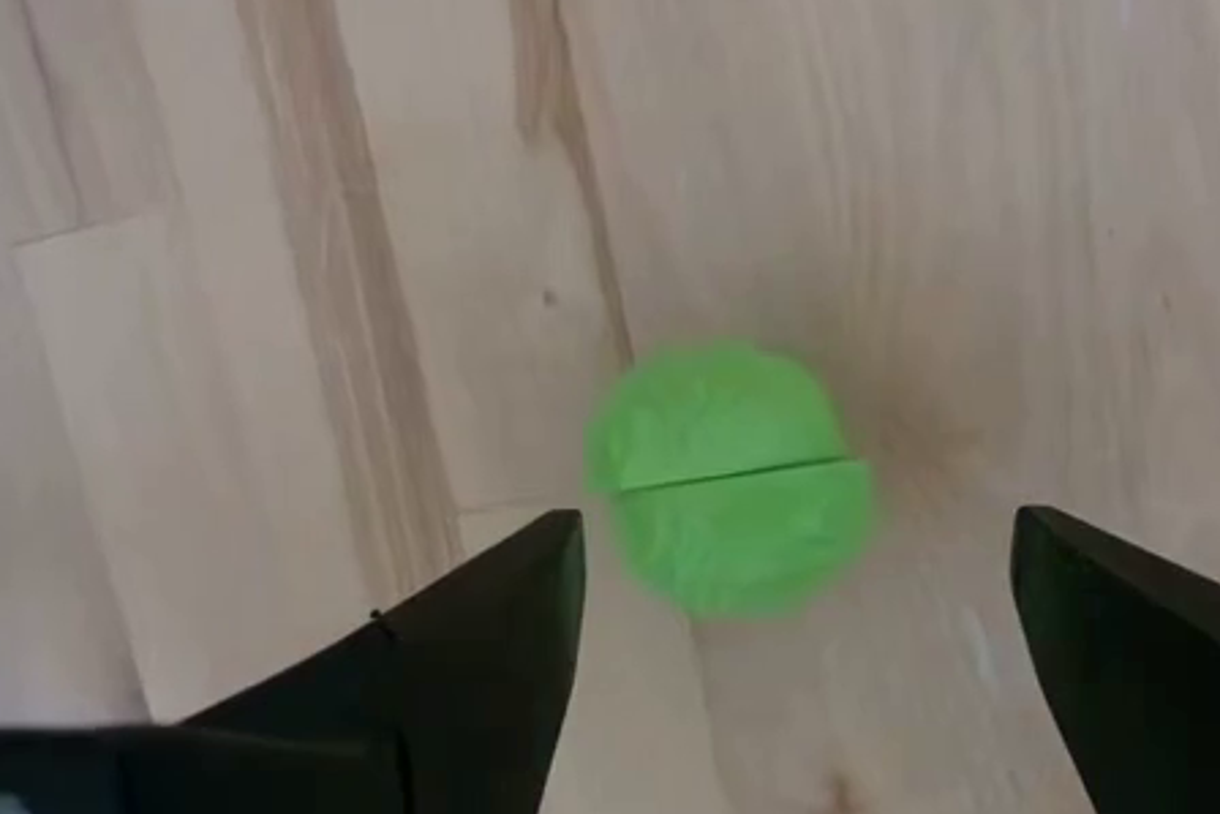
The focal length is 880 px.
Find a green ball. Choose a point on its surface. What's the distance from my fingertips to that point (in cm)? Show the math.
Where the fingertips would meet: pixel (794, 544), depth ≈ 10.9 cm
Green ball: pixel (736, 483), depth ≈ 14.6 cm
Forward = object depth − fingertip depth = 14.6 − 10.9 = 3.7 cm
Right of the fingertips ≈ -0.6 cm
Down from the fingertips ≈ -0.4 cm
Straight-line distance = √(forward² + right² + down²) = √(3.7² + (-0.6)² + (-0.4)²) = 3.8 cm
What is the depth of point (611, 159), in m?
0.18
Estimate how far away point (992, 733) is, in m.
0.19
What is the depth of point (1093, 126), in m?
0.16
